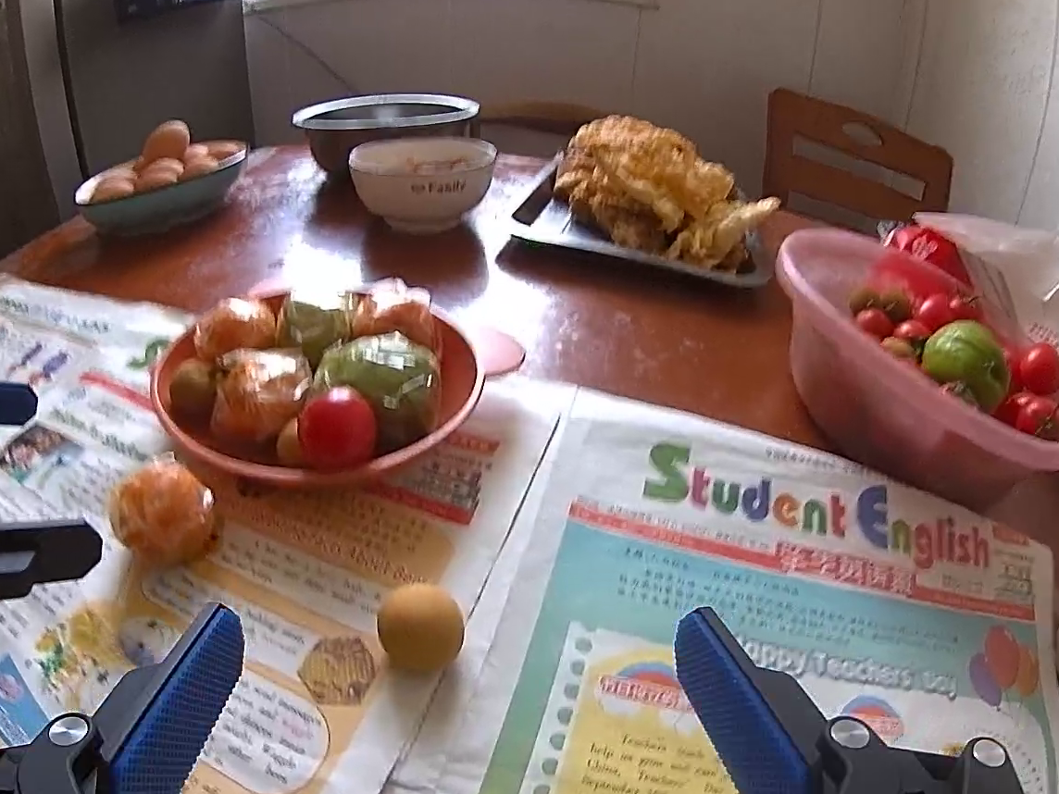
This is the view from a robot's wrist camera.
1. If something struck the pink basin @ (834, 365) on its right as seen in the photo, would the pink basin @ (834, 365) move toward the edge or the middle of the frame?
the middle
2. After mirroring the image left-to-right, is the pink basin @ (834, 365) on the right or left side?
left
